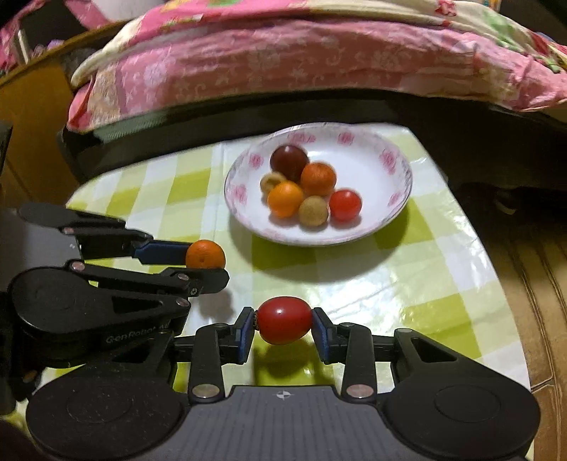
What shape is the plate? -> Round
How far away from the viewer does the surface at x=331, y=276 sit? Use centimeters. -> 21.5
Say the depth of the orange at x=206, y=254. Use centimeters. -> 18.2
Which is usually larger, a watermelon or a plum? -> A watermelon
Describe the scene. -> A black robotic gripper is holding a small, shiny fruit or vegetable above a checkered cloth, with another robot arm at the left. Behind them, similar round items rest in a patterned dish. Colorful floral fabric lies across the back.
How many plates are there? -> One
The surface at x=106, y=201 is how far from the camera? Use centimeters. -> 33.5
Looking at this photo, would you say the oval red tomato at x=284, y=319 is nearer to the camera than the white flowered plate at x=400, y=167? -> yes
